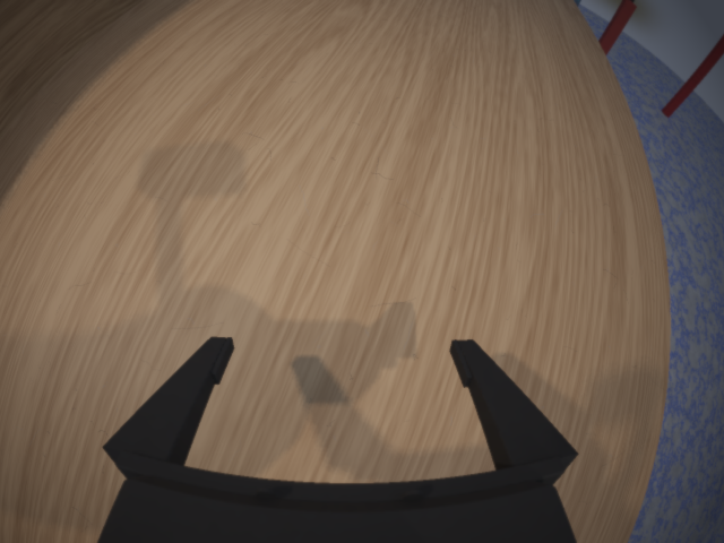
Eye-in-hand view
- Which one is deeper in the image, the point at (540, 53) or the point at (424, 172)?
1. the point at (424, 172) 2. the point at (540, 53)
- 2
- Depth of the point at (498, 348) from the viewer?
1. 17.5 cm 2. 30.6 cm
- 1
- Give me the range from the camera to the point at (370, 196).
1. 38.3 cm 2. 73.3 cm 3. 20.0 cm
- 3
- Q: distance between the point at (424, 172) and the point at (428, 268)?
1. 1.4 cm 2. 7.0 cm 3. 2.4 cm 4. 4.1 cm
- 2
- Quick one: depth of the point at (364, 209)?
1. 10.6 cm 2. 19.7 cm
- 2
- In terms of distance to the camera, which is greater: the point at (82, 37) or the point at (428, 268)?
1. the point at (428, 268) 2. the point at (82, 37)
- 2
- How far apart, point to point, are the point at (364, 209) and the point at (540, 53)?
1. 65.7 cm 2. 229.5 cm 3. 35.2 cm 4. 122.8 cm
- 3
